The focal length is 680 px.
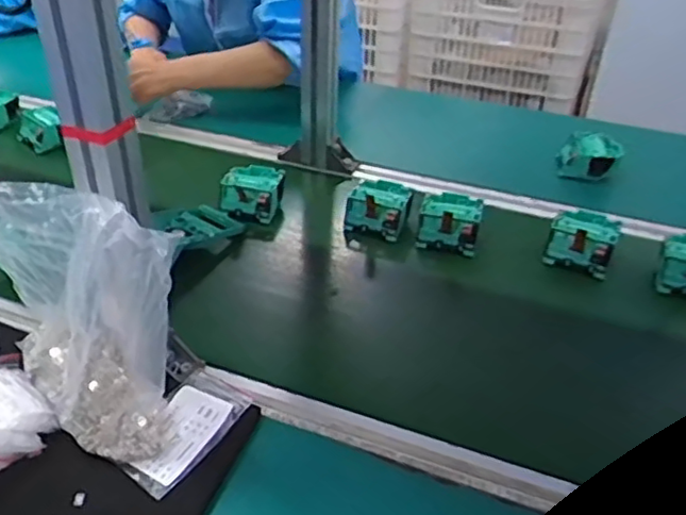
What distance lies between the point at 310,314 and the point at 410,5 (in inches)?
42.89

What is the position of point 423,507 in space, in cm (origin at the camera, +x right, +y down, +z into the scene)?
(6.6, 20.3, 55.6)

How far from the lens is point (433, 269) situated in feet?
2.64

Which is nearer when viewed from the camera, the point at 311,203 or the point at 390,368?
the point at 390,368

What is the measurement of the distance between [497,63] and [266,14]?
75.4 cm

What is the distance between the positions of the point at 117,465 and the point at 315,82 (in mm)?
559

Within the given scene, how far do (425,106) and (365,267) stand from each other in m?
0.46

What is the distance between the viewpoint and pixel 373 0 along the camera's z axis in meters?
1.62

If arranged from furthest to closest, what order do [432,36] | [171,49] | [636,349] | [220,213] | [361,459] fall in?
[432,36]
[171,49]
[220,213]
[636,349]
[361,459]

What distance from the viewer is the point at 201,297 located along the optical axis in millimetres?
785

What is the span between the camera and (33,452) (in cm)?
55.7

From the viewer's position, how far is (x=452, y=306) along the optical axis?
2.527ft

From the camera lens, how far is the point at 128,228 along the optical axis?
1.569 ft

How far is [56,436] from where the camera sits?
569mm

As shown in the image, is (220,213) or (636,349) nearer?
(636,349)

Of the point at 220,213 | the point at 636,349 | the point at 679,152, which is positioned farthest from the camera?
the point at 679,152

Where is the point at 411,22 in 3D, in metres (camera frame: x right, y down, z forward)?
(0.164, -0.566, 1.645)

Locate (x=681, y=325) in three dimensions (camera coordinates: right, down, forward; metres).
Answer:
(0.354, 0.071, 0.728)

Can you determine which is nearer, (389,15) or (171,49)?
(171,49)

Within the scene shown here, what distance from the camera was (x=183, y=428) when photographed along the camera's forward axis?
0.58 m

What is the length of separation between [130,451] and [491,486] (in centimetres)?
30.1

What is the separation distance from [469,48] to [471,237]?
3.057 ft

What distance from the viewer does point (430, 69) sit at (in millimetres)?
1672
